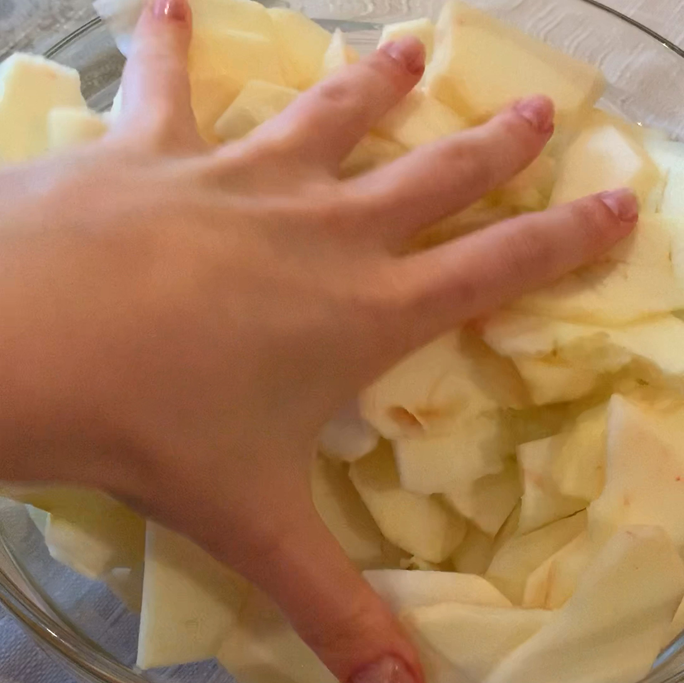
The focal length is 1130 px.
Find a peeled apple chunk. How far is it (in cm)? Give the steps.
Location: (184, 601)
Opposite edges: (184, 537), (184, 663)
Apparent size = 663 - 537 = 126 px
Physical size ≈ 3.6 cm
Distance from the camera = focal length × physical size / apparent size = 1130 × 3.6 / 126 = 32.3 cm
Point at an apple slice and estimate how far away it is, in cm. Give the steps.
Location: (431, 588)
Opposite edges: (363, 576), (509, 601)
Apparent size = √((509 - 363)² + (601 - 576)²) = 148 px
Physical size ≈ 4.2 cm
Distance from the camera = focal length × physical size / apparent size = 1130 × 4.2 / 148 = 32.1 cm
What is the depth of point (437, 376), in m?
0.330
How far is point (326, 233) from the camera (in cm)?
31.9
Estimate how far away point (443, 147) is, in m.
0.341
